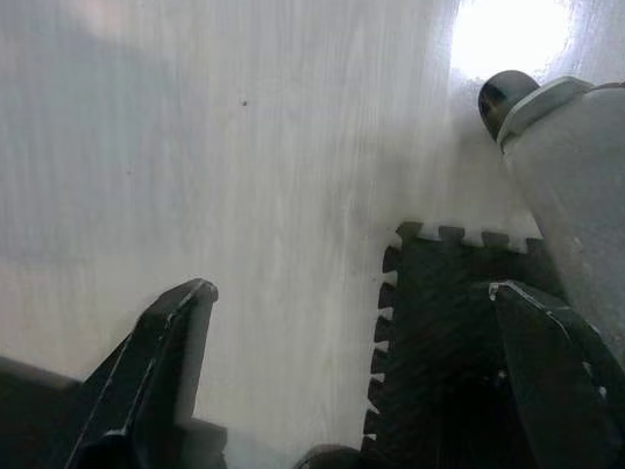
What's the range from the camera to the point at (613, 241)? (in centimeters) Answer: It's about 10.2 cm away.
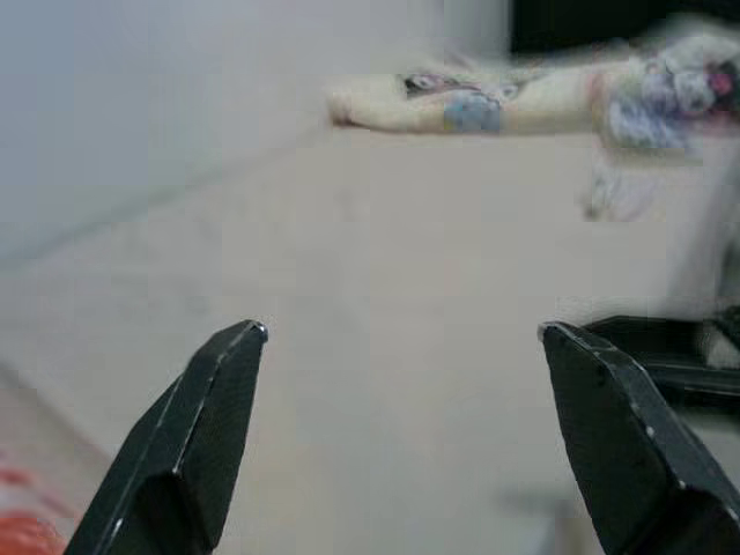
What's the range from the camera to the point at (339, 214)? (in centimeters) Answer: It's about 89.0 cm away.
